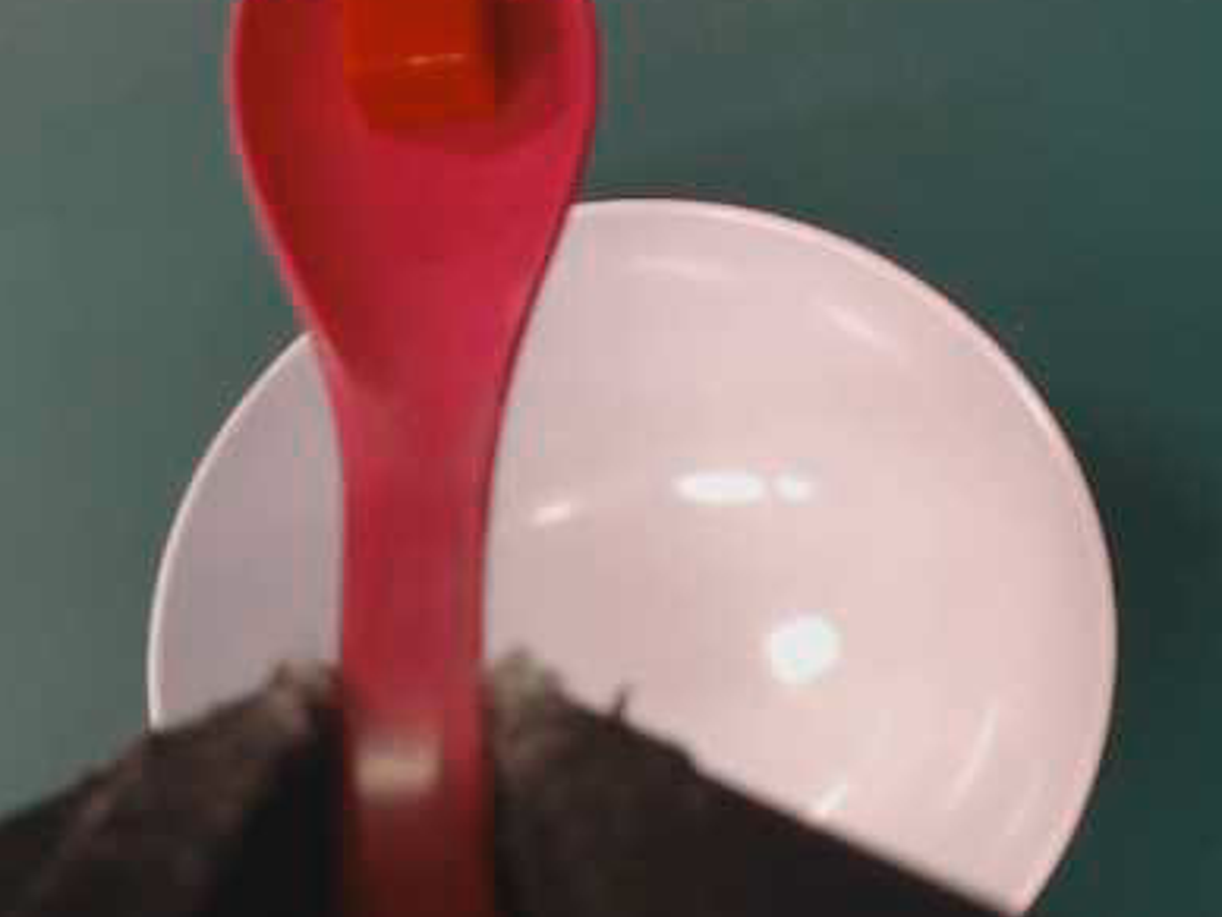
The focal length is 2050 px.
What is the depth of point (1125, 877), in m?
0.353
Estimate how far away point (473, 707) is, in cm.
15.8
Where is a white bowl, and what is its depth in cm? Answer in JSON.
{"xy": [826, 565], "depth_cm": 36.6}
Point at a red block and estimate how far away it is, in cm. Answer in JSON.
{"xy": [414, 26], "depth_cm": 16.6}
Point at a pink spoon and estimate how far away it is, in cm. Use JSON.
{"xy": [414, 452], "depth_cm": 16.4}
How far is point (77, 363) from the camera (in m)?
0.434
